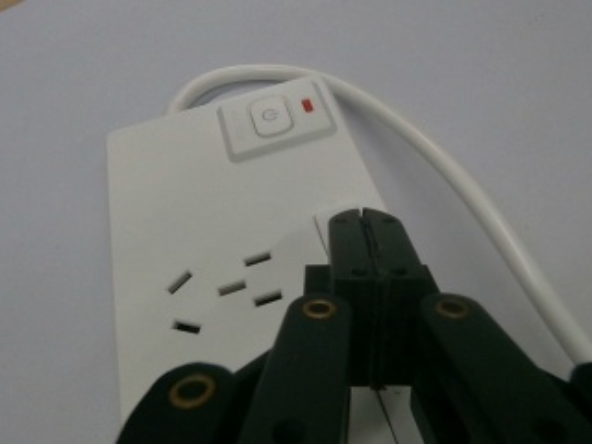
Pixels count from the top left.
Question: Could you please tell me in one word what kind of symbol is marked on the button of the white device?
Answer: Power

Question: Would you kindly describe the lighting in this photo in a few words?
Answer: Dim and fairly soft

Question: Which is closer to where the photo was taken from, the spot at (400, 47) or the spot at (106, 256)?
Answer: spot at (106, 256)

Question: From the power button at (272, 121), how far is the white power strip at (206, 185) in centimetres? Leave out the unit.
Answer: 3.3

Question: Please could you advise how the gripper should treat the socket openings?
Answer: Keep the fingertips out of them

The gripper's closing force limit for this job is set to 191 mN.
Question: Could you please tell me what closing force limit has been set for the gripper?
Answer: The gripper's closing force limit is set to 191 mN.

